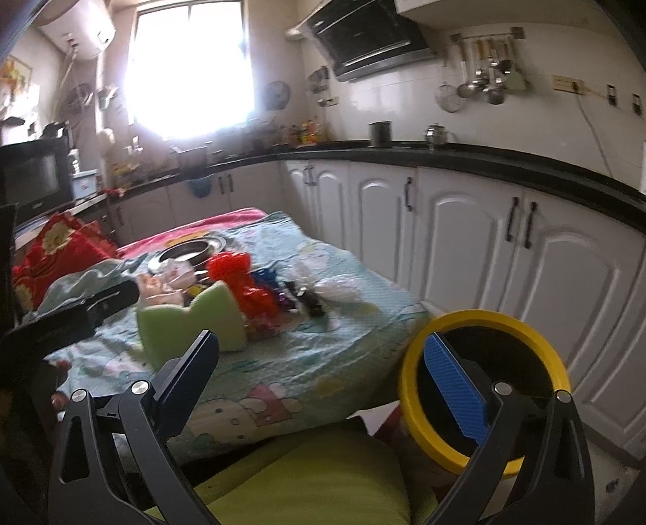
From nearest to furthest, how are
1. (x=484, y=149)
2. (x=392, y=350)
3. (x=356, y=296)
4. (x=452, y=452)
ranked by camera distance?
1. (x=452, y=452)
2. (x=392, y=350)
3. (x=356, y=296)
4. (x=484, y=149)

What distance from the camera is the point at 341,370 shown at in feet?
0.847

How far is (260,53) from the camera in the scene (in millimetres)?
1746

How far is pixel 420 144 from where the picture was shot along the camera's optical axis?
121.0 cm

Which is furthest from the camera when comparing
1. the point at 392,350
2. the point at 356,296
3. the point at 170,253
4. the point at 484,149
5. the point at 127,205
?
the point at 127,205

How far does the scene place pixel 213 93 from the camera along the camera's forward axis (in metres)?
1.714

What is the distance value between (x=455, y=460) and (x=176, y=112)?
2.494m

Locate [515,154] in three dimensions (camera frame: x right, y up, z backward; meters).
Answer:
(0.892, 0.501, -0.836)

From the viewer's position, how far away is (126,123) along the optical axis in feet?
4.572

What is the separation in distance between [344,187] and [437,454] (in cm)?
116.5

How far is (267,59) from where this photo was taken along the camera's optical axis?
5.913ft

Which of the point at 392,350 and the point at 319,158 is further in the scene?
the point at 319,158

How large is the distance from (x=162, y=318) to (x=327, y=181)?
1.199 m

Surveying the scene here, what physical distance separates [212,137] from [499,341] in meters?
2.326

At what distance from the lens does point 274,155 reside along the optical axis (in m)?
1.708

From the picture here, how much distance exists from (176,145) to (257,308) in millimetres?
2117

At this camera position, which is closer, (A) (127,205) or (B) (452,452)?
(B) (452,452)

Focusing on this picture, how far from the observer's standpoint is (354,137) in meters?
1.798

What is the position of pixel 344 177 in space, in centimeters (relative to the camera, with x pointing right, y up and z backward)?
(10.4, 41.0, -116.7)

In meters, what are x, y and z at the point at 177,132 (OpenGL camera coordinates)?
(-1.238, 1.107, -1.684)

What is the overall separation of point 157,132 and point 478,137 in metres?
2.312

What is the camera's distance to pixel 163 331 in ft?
0.783

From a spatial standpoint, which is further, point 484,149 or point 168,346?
point 484,149
